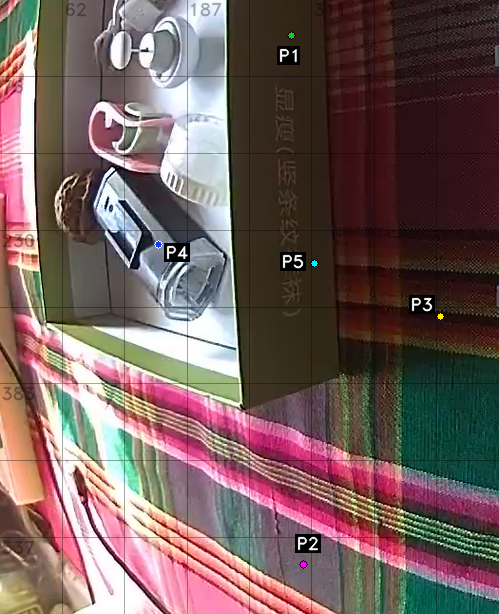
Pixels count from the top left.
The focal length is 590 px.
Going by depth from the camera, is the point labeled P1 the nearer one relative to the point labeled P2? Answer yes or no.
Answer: yes
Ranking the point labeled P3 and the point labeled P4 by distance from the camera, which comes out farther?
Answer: The point labeled P4 lies farther out.
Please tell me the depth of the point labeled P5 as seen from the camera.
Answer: 16 centimeters, roughly.
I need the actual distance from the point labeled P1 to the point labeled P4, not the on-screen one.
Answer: roughly 8 centimeters
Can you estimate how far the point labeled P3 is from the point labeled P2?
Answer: Around 12 centimeters, point to point.
